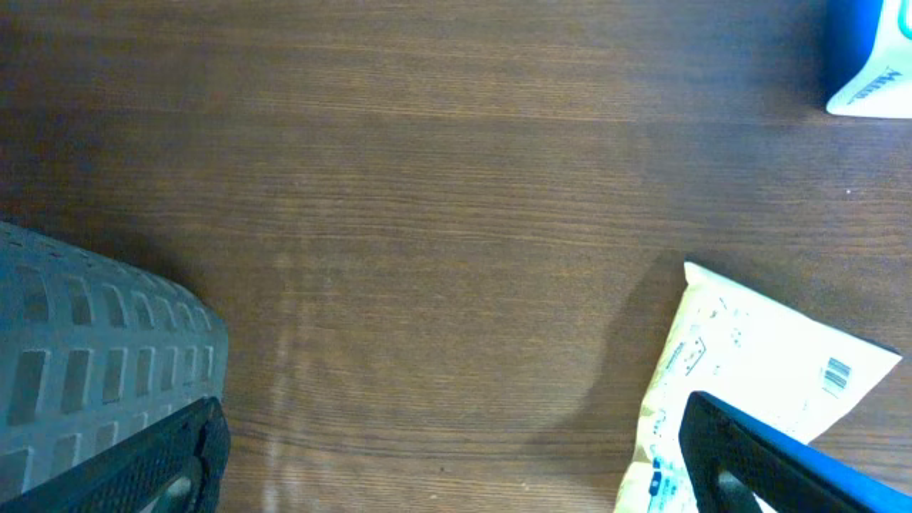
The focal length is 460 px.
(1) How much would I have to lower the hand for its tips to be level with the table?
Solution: The drop is 261 mm.
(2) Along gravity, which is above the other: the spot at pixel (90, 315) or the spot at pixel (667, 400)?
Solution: The spot at pixel (90, 315) is higher.
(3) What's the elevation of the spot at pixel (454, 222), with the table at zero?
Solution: It's 0 mm up.
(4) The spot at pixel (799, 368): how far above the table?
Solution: It's 59 mm up.
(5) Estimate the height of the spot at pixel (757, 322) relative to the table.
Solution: It's 46 mm up.
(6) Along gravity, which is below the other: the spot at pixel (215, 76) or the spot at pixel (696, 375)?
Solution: The spot at pixel (215, 76) is lower.
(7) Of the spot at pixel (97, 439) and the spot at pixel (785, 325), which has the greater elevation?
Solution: The spot at pixel (97, 439) is higher.
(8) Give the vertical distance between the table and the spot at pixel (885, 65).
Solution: Its height is 59 mm.
